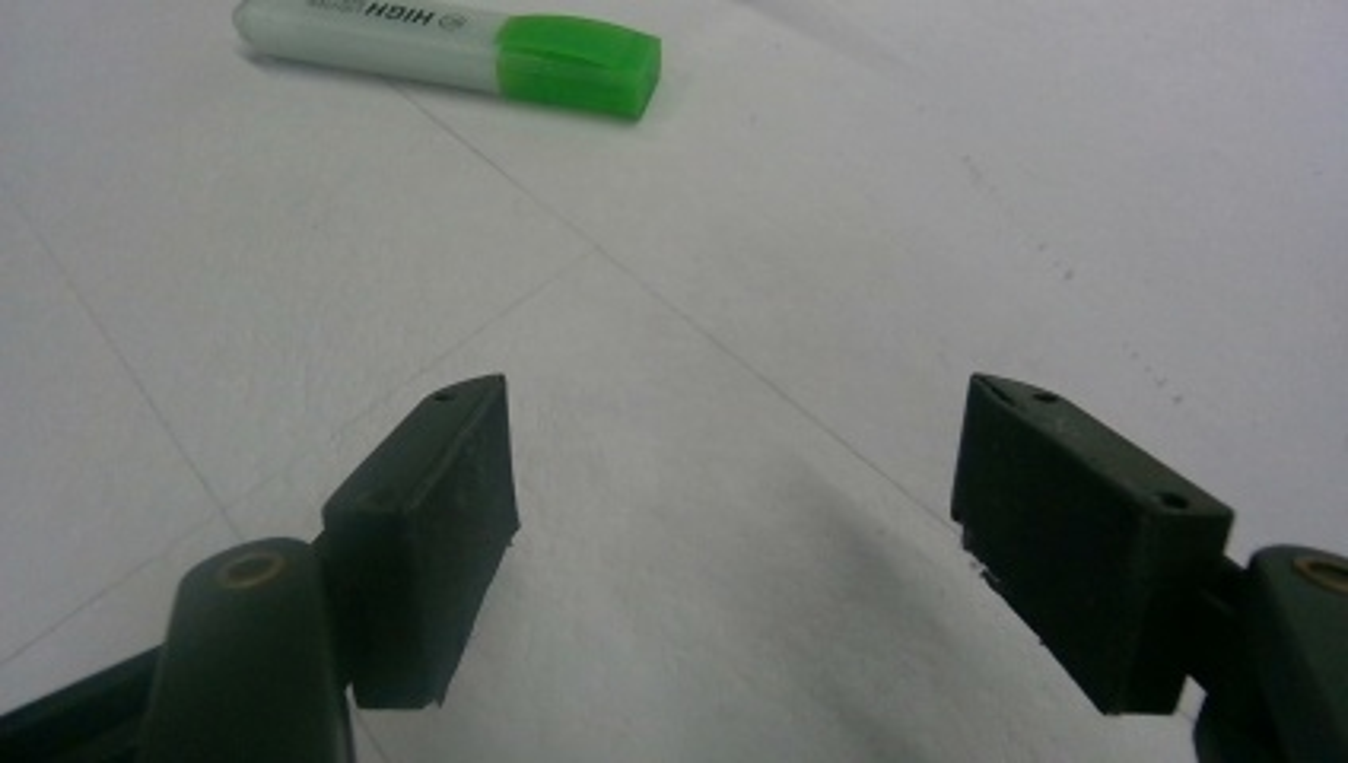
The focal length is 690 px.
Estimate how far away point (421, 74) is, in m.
0.189
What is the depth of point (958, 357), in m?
0.147
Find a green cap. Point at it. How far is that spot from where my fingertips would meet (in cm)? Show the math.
Where the fingertips would meet: at (727, 421), depth ≈ 11.2 cm
Green cap: at (573, 61), depth ≈ 17.8 cm
Forward = object depth − fingertip depth = 17.8 − 11.2 = 6.6 cm
Right of the fingertips ≈ -3.4 cm
Down from the fingertips ≈ -8.9 cm
Distance = √(forward² + right² + down²) = √(6.6² + (-3.4)² + (-8.9)²) = 11.6 cm
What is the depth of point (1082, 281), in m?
0.159
